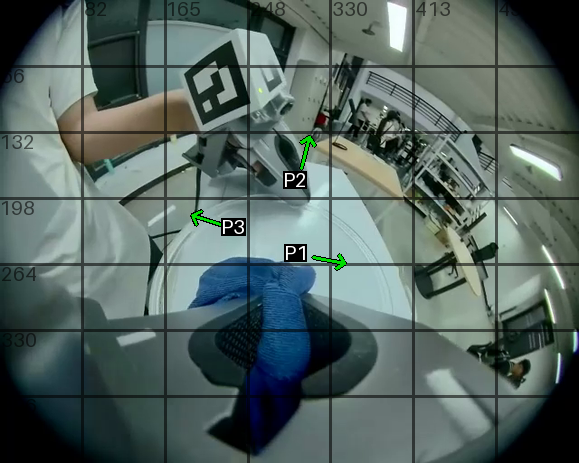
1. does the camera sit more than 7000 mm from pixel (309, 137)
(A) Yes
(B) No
(B) No
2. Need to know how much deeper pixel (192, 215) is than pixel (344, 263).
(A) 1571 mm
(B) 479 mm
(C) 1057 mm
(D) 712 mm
(C) 1057 mm
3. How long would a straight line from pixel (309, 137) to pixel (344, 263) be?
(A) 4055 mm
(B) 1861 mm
(A) 4055 mm
